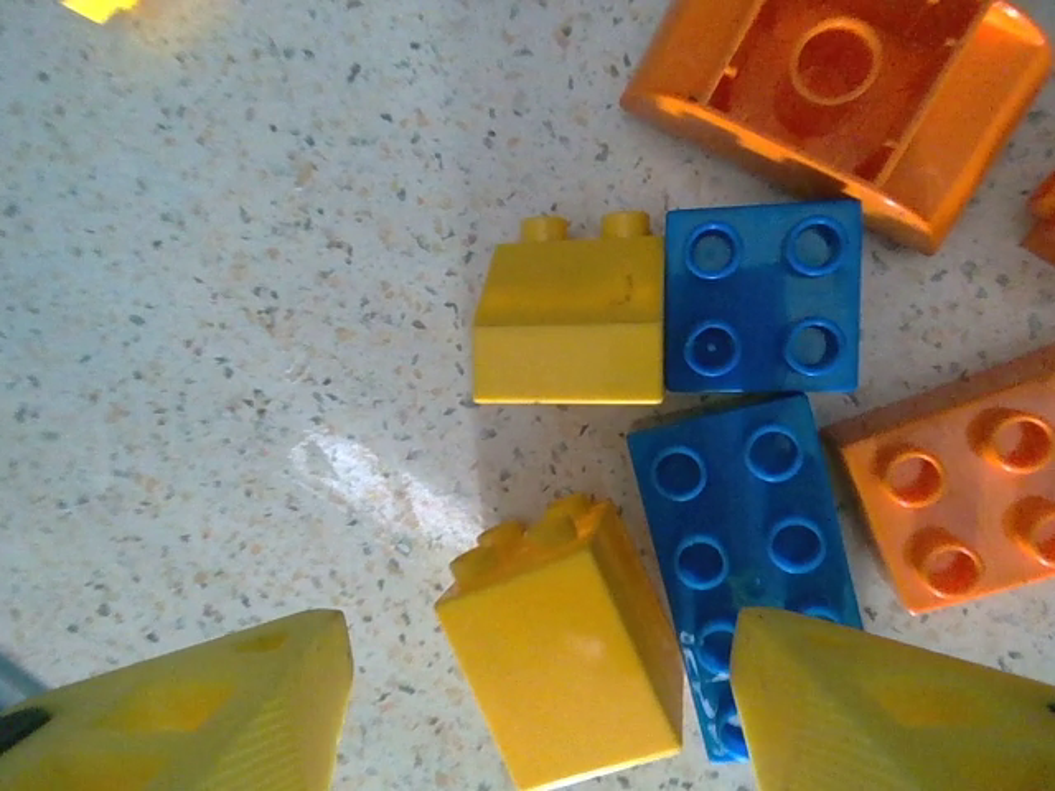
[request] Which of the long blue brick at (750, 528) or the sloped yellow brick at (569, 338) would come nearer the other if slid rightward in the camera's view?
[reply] The sloped yellow brick.
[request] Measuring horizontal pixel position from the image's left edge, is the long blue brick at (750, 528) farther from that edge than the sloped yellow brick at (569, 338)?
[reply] Yes.
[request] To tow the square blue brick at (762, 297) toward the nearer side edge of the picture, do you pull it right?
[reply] Yes.
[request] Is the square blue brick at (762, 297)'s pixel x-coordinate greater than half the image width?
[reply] Yes.
